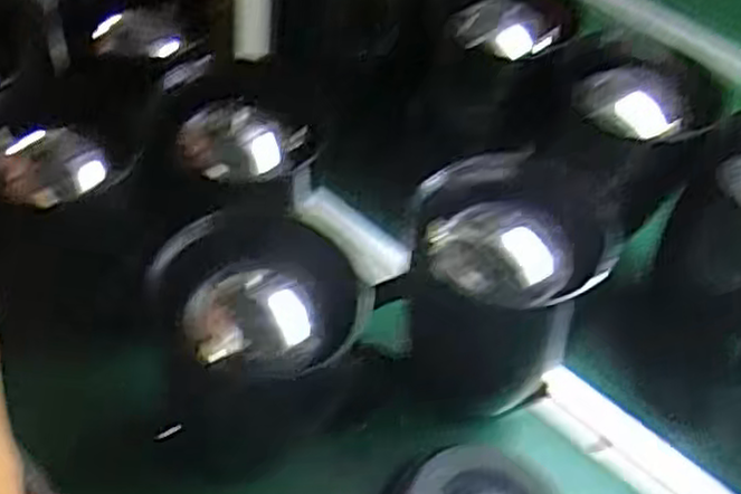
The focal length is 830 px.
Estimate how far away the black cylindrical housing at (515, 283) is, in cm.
59.8
